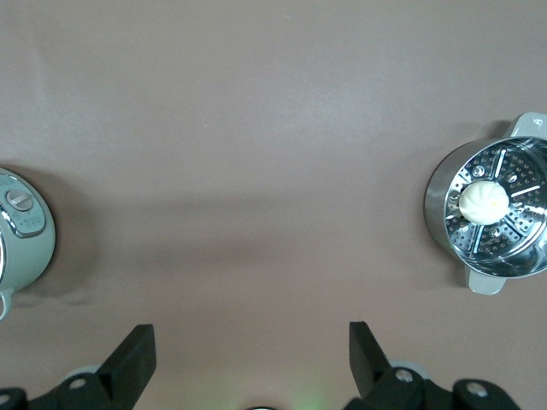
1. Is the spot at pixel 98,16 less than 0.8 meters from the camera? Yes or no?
Yes.
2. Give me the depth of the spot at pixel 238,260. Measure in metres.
0.647 meters.
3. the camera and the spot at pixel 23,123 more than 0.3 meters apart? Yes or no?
Yes.
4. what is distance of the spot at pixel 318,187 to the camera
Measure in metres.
0.619 meters.
